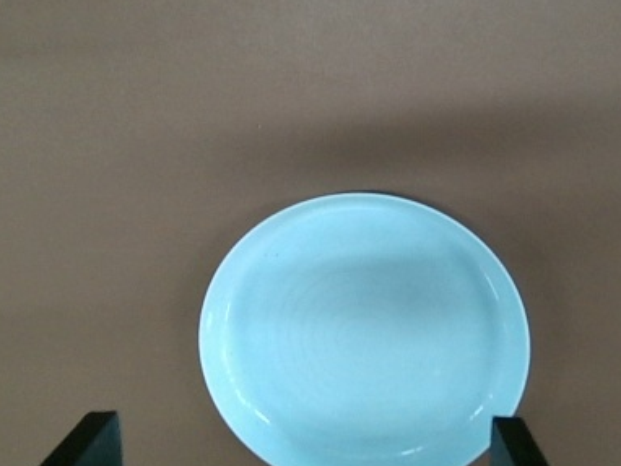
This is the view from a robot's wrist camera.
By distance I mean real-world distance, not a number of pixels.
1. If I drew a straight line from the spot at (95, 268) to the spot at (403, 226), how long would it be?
184 mm
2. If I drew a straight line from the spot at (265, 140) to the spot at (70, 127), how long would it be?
111 mm
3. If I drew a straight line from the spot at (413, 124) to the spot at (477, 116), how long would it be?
33 mm
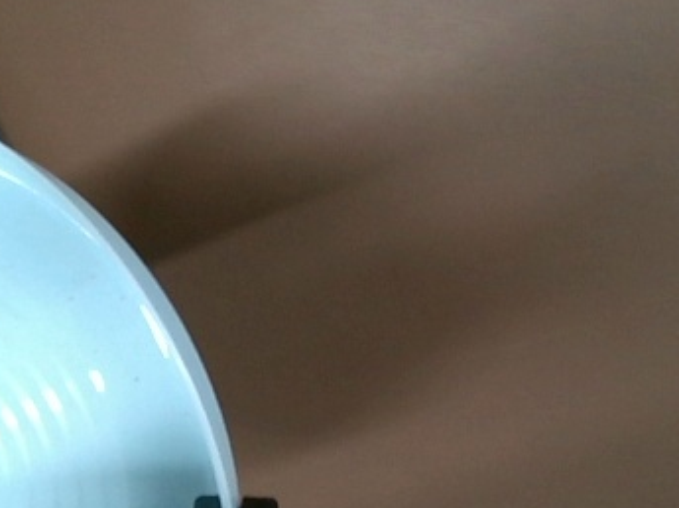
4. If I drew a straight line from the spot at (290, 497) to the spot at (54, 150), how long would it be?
250 mm
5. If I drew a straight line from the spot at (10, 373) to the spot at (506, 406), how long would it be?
308 mm
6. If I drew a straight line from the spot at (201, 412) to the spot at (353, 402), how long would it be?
300 mm
